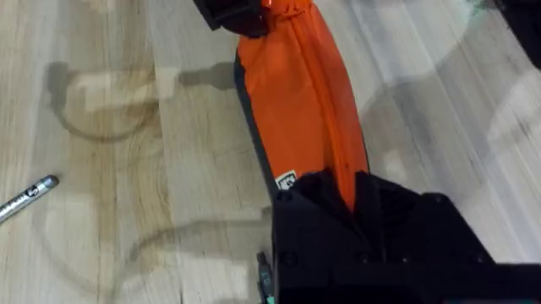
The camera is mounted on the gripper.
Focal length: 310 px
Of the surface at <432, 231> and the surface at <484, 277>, the surface at <484, 277> is higher.
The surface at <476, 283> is 18 cm above the work surface.
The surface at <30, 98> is 0 cm above the work surface.
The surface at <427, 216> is 15 cm above the work surface.
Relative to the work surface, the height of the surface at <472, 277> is 18 cm.
